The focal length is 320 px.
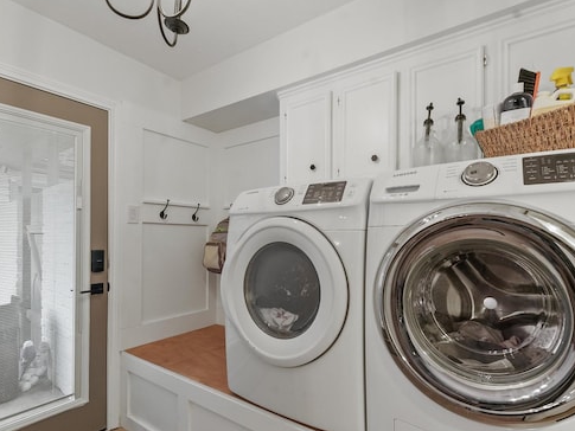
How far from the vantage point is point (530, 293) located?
891 millimetres

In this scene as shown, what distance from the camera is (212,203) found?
2.79m

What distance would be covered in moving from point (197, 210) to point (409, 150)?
1755 mm

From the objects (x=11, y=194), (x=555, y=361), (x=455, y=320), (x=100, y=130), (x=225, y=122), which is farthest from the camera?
(x=225, y=122)

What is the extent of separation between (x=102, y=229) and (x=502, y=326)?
216 cm

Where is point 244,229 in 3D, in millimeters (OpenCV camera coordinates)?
(-191, 65, 1461)

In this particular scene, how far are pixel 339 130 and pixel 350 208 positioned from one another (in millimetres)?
818

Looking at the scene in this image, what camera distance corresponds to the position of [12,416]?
1.66 meters

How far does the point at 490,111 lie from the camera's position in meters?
1.26

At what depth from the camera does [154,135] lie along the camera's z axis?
241 centimetres

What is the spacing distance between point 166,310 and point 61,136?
4.38 feet

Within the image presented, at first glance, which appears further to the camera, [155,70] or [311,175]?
[155,70]

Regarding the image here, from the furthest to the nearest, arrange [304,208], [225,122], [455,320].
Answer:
[225,122], [304,208], [455,320]

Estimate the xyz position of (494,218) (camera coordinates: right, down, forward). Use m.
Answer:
(0.58, 0.01, 0.88)

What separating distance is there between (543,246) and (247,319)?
1090 mm

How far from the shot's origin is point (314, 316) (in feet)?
4.06

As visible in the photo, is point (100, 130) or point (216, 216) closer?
point (100, 130)

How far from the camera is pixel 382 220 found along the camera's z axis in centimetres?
109

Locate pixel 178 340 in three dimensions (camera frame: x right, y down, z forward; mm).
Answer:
(-792, 916, 2321)

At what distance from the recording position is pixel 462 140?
4.56ft

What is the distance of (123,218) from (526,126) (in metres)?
2.21

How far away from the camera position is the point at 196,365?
183 cm

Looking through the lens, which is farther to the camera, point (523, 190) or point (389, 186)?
point (389, 186)
